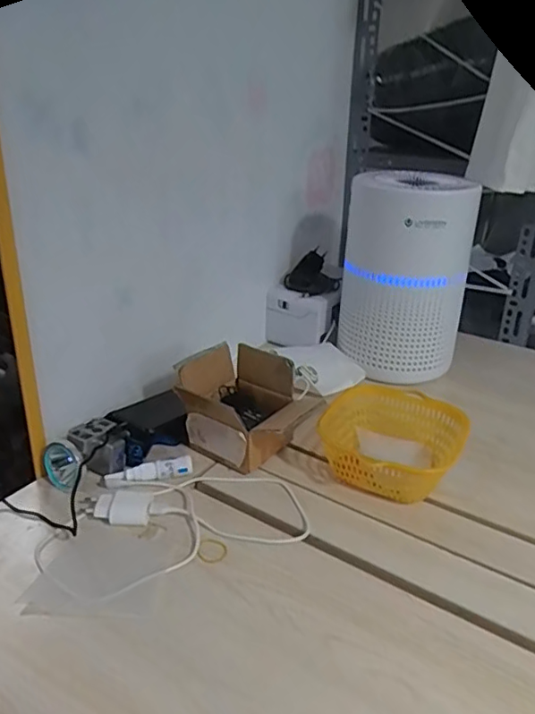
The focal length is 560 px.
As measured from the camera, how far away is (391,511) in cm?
62.7

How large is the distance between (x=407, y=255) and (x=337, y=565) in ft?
1.579

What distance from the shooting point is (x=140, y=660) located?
0.454 m

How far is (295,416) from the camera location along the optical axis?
2.101ft

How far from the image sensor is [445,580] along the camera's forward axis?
0.545 meters

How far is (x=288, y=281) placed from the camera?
3.361ft

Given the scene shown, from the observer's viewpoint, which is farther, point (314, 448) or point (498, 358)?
point (498, 358)

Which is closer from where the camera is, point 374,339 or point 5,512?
point 5,512

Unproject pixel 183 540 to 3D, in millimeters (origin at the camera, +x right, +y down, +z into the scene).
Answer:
(-85, 187, 569)

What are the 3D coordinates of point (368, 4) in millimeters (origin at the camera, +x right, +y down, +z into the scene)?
(204, -716, 1134)

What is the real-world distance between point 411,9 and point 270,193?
21.89 inches

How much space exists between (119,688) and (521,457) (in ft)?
1.904

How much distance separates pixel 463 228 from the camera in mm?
858

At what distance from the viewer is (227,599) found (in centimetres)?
51.2

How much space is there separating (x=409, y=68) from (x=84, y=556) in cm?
104.8

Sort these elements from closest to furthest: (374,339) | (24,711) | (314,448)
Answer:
(24,711) < (314,448) < (374,339)

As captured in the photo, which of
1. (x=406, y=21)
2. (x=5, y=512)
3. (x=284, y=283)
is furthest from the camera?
(x=406, y=21)

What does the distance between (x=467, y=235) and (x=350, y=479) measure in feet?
1.473

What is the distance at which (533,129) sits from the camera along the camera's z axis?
0.831m

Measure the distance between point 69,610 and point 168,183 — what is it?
55.2 centimetres

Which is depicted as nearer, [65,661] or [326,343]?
[65,661]

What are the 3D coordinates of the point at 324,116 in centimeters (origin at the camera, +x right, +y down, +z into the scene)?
(11.0, -46.6, 108.4)

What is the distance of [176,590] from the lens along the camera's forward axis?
51.5cm
